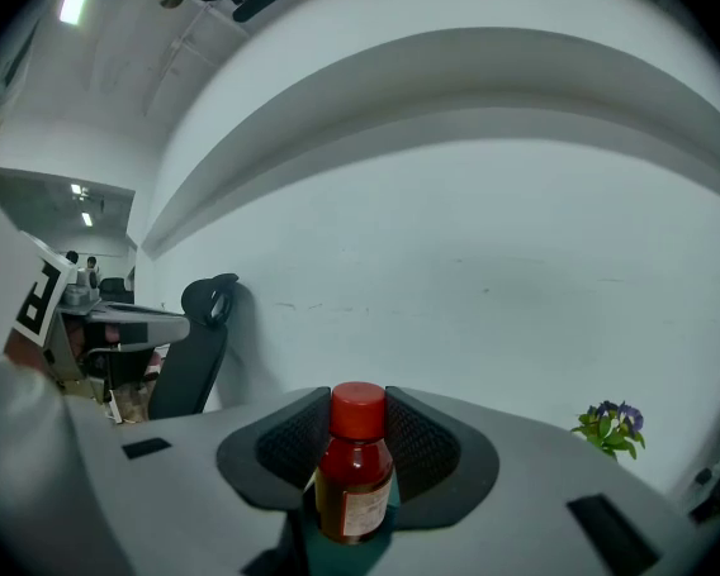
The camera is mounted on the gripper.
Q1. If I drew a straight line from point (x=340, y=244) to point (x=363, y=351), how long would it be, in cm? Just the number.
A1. 23.7

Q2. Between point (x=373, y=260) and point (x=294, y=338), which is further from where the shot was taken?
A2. point (x=294, y=338)

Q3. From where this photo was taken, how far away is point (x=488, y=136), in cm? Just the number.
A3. 28.3

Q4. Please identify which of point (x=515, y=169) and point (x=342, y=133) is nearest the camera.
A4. point (x=515, y=169)

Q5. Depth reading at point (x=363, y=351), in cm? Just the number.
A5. 38.9

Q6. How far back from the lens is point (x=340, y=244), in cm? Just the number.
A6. 41.9

